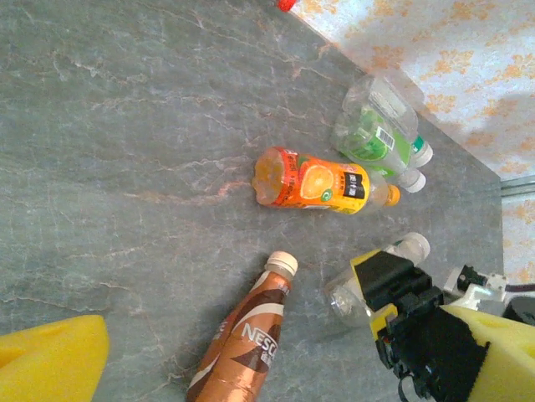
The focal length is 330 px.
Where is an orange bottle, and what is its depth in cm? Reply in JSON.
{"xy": [236, 362], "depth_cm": 26.3}
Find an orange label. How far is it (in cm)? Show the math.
Position in the image: (314, 183)
Opposite edges: (318, 207), (323, 161)
Size in the image = sqrt((323 - 318)^2 + (207 - 161)^2) = 46 px
Real size ≈ 5.1 cm
Distance = focal length * real size / size in the image = 330 * 5.1 / 46 = 36.6 cm
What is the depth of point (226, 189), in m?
0.352
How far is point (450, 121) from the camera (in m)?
0.601
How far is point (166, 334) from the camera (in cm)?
29.5
